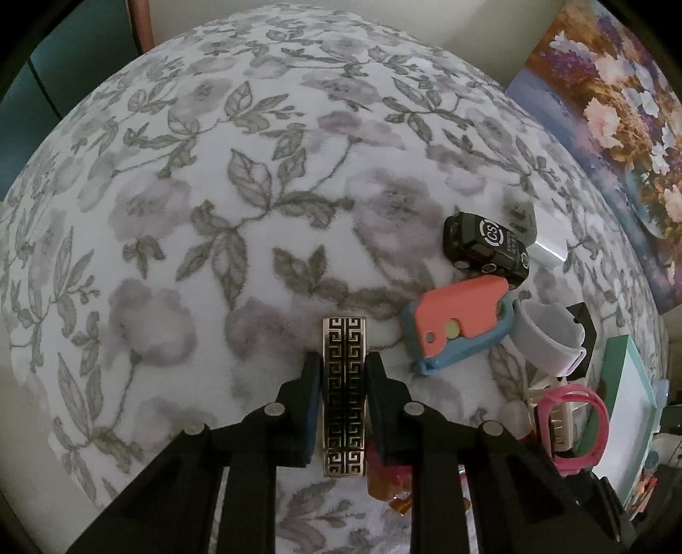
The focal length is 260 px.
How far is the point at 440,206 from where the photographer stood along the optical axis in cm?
16.3

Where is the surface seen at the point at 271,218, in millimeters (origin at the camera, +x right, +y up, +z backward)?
(-40, 43, -144)

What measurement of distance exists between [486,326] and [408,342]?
4.6 centimetres

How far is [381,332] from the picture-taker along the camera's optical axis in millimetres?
137

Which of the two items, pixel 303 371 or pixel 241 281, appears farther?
pixel 241 281

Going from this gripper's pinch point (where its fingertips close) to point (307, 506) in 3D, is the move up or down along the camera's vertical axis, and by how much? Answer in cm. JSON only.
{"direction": "down", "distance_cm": 8.2}

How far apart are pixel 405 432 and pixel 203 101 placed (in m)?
0.275

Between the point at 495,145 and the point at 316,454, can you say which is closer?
the point at 316,454

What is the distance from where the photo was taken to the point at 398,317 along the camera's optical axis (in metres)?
0.141

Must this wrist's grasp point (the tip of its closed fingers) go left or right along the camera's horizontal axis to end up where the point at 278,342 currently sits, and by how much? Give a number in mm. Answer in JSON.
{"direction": "left", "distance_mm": 31}

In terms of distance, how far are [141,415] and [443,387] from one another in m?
0.175

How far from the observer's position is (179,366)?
4.57 inches

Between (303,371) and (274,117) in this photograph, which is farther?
(274,117)

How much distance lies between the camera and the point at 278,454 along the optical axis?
6.5 cm

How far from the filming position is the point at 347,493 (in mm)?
113

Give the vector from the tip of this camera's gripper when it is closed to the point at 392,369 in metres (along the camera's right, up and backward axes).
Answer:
(0.029, -0.006, -0.003)

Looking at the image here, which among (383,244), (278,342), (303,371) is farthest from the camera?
(383,244)

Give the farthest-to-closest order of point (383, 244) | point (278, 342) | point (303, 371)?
1. point (383, 244)
2. point (278, 342)
3. point (303, 371)

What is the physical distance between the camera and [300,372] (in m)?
0.126

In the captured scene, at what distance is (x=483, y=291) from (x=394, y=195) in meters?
0.082

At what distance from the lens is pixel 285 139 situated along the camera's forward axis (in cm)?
16.0

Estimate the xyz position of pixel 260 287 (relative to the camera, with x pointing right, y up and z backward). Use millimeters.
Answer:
(-42, 3, -133)

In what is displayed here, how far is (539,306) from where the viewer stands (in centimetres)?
14.5

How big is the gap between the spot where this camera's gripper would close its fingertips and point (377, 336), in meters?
0.024

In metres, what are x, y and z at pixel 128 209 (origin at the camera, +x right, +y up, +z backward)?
(-0.148, 0.058, -0.132)

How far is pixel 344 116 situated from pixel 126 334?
0.216 metres
